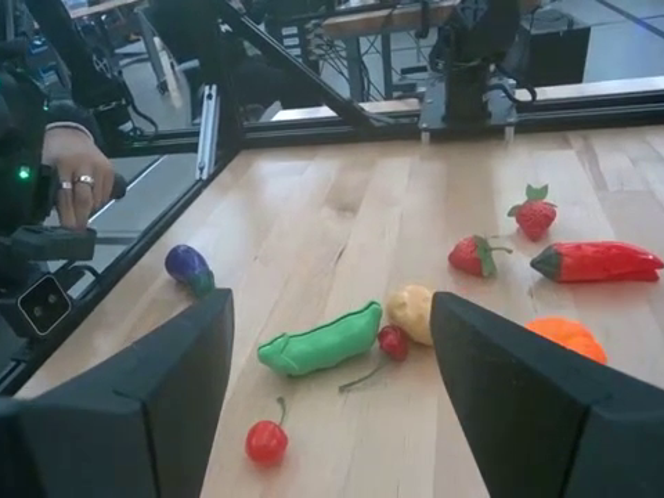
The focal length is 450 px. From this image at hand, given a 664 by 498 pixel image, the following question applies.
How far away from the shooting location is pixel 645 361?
1.000ft

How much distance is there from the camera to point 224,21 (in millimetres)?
635

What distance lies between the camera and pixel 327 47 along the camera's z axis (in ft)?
6.665

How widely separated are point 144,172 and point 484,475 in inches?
29.33

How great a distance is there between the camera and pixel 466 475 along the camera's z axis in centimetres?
25.6

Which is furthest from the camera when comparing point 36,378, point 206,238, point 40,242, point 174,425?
point 206,238

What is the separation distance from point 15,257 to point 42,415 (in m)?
0.371

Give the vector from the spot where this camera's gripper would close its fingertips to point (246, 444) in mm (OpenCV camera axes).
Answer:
(-52, 102, 159)

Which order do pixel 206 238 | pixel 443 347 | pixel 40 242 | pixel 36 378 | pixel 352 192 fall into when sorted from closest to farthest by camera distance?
pixel 443 347, pixel 40 242, pixel 36 378, pixel 206 238, pixel 352 192

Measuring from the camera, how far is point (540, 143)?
59.9 centimetres

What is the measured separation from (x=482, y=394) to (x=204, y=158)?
2.111ft

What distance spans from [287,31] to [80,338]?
1.907m

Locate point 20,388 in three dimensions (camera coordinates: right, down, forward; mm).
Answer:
(-265, 118, 353)

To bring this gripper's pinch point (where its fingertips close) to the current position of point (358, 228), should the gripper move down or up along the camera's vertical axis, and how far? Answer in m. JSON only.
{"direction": "up", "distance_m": 0.039}

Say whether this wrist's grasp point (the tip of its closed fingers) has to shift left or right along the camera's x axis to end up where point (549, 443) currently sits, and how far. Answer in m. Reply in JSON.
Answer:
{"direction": "right", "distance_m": 0.031}

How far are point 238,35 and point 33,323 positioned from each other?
0.481 m

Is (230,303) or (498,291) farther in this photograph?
(498,291)

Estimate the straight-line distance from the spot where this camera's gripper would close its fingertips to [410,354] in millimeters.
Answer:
237

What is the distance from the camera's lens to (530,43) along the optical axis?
7.492 feet

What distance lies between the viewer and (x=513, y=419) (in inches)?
2.96

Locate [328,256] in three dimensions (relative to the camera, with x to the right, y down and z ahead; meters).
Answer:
(-0.005, 0.007, 0.450)

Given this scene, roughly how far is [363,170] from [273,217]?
0.493ft

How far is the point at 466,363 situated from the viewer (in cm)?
9.0

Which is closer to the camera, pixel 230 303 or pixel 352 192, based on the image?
pixel 230 303

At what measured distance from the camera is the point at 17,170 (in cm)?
31.1

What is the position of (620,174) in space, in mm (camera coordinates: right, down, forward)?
(305, -79, 501)
